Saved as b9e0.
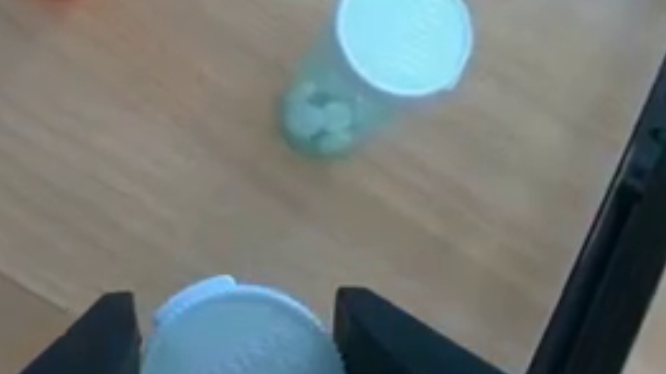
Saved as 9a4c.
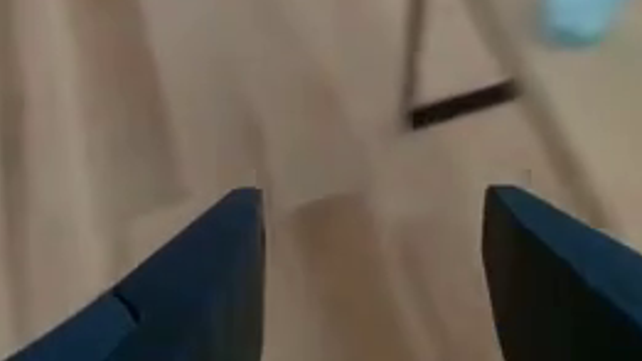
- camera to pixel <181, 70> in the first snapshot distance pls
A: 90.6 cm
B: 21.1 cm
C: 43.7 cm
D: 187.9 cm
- B: 21.1 cm
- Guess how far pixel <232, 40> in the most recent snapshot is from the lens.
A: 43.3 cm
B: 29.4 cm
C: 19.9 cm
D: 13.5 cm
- A: 43.3 cm
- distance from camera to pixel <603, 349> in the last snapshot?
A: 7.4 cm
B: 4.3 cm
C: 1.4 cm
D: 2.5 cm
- A: 7.4 cm
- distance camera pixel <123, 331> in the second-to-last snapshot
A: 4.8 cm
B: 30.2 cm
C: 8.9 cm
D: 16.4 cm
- C: 8.9 cm
